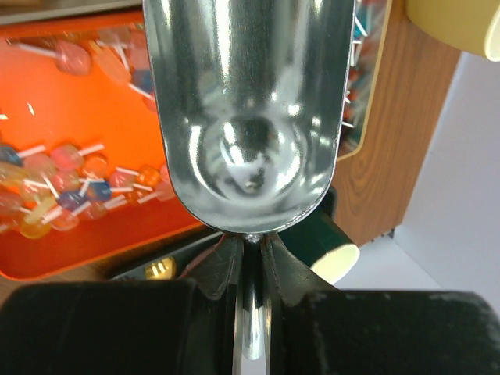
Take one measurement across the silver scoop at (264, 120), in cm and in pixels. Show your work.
Real size ≈ 5.8 cm
Opposite edges: (160, 120), (341, 120)
Size in the image = 341 − 160 = 181 px
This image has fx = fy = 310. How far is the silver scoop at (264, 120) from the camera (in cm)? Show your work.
Depth = focal length × real size / size in the image = 310 × 5.8 / 181 = 9.9 cm
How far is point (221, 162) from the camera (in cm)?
10.1
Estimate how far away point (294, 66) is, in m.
0.09
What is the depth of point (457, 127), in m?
0.47
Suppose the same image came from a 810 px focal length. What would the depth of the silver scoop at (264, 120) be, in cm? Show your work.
Depth = focal length × real size / size in the image = 810 × 5.8 / 181 = 26.0 cm
